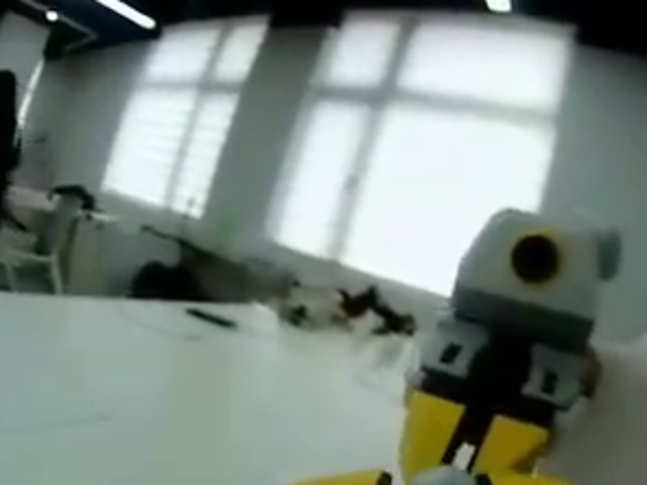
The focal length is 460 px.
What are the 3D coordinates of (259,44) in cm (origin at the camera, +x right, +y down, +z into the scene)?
(-55.9, -151.9, 336.4)

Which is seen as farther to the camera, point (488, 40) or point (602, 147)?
point (488, 40)

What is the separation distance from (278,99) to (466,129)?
4.523ft

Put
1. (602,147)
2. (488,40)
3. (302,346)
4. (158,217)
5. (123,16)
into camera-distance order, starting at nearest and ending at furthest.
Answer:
(302,346) → (602,147) → (488,40) → (158,217) → (123,16)

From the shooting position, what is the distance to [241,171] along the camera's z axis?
3253 mm

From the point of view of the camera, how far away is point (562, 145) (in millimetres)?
2187

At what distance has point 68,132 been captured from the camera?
15.110 feet

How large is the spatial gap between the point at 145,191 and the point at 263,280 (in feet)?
5.801

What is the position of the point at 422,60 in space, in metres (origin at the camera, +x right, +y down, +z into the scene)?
(0.572, -1.139, 2.673)

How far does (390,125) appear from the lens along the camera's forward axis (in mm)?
2727

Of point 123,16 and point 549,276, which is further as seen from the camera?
point 123,16

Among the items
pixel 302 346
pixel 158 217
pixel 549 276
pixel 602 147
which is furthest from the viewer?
pixel 158 217

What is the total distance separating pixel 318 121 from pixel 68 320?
2.303 metres

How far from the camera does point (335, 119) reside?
2923 mm

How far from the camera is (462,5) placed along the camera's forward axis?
2582 millimetres

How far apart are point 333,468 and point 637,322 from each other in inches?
77.77

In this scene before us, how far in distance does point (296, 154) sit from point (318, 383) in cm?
216.4

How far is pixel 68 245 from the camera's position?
253.3cm

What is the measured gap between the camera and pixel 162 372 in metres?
0.869

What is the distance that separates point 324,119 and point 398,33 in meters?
0.740

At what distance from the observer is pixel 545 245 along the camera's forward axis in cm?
21.4

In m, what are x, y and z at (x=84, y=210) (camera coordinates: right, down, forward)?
(-1.778, -0.243, 3.081)

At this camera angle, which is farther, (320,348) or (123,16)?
(123,16)
